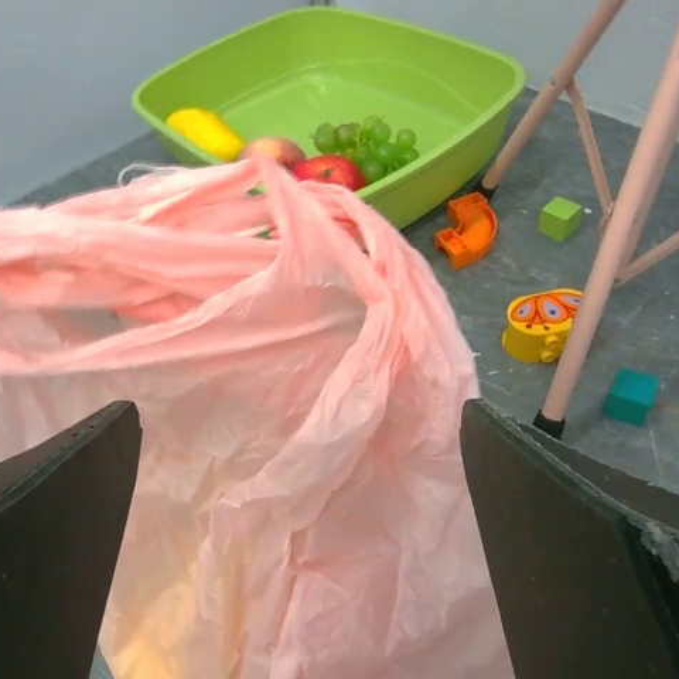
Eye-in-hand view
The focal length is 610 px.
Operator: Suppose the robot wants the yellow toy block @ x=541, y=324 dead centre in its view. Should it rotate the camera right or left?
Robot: Right.
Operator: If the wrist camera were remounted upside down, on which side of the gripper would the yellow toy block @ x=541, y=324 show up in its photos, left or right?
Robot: Left.
